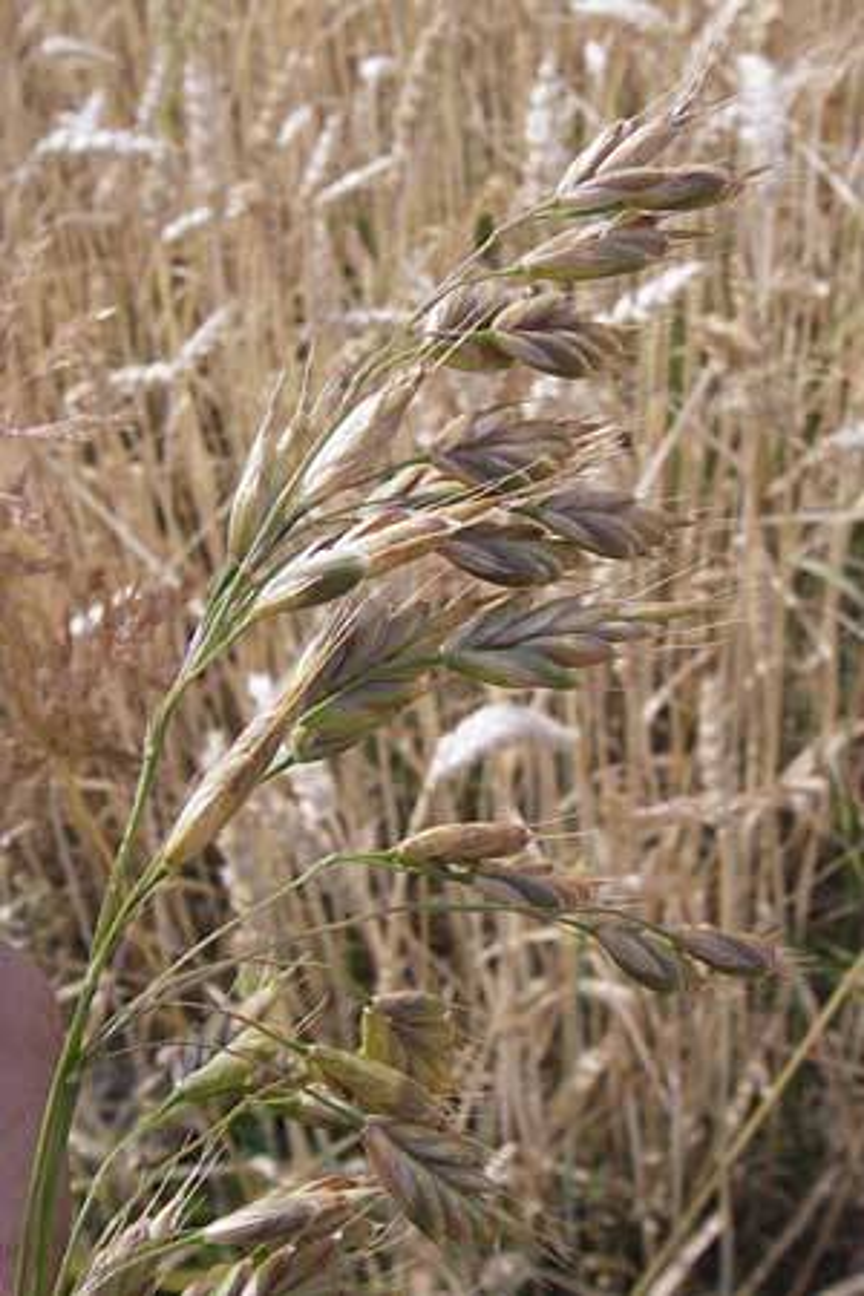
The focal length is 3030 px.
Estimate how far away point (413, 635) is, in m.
0.258
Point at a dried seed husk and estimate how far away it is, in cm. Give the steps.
Pixel: (231, 779)
Opposite edges: (168, 865), (300, 686)
Apparent size = sqrt((300 - 168)^2 + (865 - 686)^2) = 222 px
True size: about 1.9 cm
Depth = focal length * true size / apparent size = 3030 * 1.9 / 222 = 25.9 cm
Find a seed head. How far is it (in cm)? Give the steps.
Pixel: (537, 643)
Opposite edges: (442, 655), (646, 629)
Apparent size = sqrt((646 - 442)^2 + (655 - 629)^2) = 206 px
True size: about 1.8 cm
Depth = focal length * true size / apparent size = 3030 * 1.8 / 206 = 26.5 cm
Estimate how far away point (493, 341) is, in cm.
26.5
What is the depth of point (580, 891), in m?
0.260
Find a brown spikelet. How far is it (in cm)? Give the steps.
Pixel: (649, 191)
Opposite edges: (557, 203), (741, 182)
Apparent size = sqrt((741 - 557)^2 + (203 - 182)^2) = 185 px
True size: about 1.6 cm
Depth = focal length * true size / apparent size = 3030 * 1.6 / 185 = 26.2 cm
